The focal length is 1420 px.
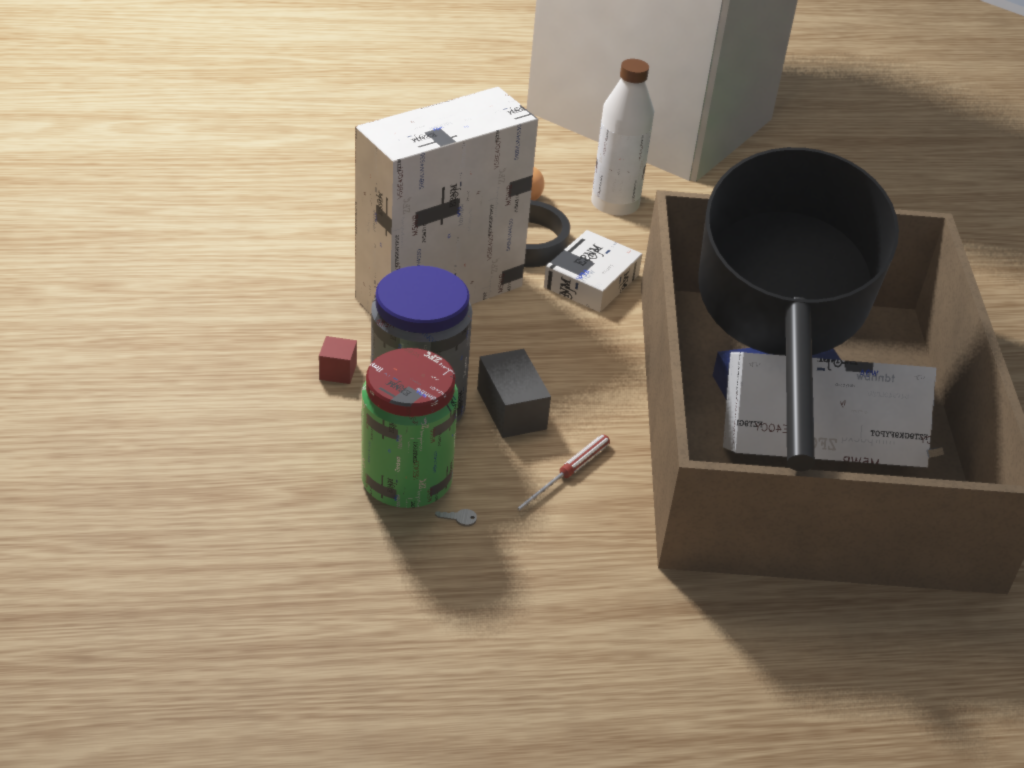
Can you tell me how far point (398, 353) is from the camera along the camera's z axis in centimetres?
120.3

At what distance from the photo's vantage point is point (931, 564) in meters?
1.191

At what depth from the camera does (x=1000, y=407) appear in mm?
1239

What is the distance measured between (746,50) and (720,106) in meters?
0.069

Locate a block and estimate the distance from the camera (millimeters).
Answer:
(513,393), 1299 millimeters

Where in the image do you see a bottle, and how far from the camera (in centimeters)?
[624,142], 154.3 centimeters

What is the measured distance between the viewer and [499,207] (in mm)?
1400

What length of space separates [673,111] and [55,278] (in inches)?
27.83

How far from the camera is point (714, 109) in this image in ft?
5.314

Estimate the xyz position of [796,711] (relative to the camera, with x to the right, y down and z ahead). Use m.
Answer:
(0.221, 0.254, 1.103)

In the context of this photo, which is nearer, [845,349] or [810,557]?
[810,557]

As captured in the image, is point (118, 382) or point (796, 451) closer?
point (796, 451)

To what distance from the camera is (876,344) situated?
1.456 meters

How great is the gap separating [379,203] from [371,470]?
271mm

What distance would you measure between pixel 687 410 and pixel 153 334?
20.62 inches

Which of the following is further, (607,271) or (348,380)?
(607,271)

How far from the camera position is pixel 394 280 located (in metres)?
1.258

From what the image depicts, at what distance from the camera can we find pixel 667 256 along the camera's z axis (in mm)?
1344

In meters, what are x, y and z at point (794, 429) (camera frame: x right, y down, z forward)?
(0.225, 0.036, 1.132)
